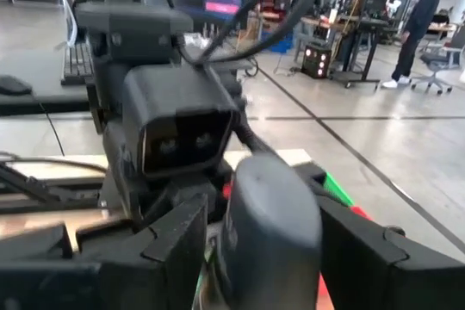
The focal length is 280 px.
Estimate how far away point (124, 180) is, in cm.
16.7
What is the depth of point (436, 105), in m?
4.17
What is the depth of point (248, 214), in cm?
7.3
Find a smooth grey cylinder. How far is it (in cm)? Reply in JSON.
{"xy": [266, 262], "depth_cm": 7.0}
